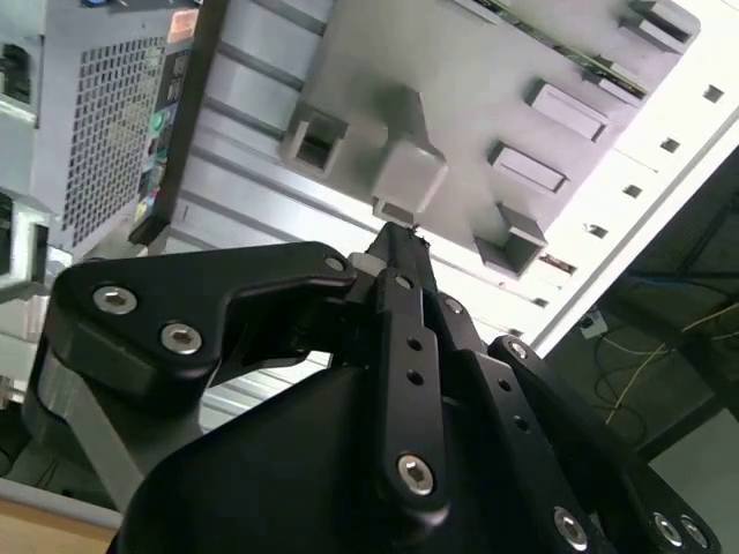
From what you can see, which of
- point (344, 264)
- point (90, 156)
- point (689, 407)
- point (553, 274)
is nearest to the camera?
point (344, 264)

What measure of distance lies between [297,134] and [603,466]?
262mm

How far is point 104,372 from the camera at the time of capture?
6.8 centimetres

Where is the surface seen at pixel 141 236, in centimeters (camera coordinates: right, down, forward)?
(-16.8, -2.8, 33.6)

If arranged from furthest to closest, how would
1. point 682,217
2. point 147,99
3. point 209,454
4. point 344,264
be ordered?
1. point 682,217
2. point 147,99
3. point 344,264
4. point 209,454

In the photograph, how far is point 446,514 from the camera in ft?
0.200

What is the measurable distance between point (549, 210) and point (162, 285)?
33.5cm

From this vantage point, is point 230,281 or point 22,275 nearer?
point 230,281

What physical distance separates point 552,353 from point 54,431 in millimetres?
1619

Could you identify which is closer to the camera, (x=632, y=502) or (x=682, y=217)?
(x=632, y=502)

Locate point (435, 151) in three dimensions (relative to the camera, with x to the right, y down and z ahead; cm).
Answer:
(3.0, -5.5, 20.5)

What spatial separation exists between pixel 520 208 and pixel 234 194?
22.8 cm

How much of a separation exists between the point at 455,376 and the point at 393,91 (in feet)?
0.855

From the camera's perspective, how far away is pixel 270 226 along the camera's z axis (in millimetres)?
384

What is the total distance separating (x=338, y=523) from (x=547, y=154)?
32.8 cm

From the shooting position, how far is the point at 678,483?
1604mm

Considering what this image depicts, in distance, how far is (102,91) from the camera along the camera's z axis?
0.213 metres

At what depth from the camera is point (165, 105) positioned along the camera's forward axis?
0.294 meters

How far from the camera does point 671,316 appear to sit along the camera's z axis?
138.2 centimetres

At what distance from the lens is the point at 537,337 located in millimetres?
435

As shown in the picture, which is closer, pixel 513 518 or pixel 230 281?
pixel 513 518

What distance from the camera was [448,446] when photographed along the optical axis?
81 mm

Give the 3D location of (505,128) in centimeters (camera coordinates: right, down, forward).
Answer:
(9.8, -10.4, 32.5)
